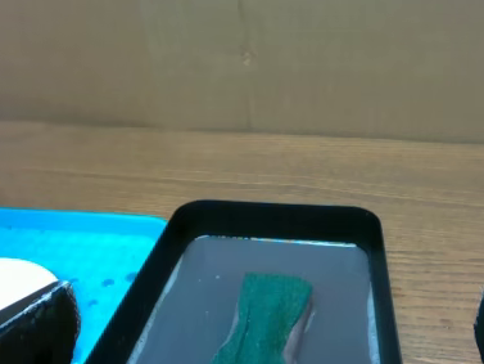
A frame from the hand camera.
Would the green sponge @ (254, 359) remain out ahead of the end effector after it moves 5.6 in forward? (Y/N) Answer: N
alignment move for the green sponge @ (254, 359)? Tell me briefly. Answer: 0.5 in left and 6.2 in down to line up with the green sponge @ (254, 359).
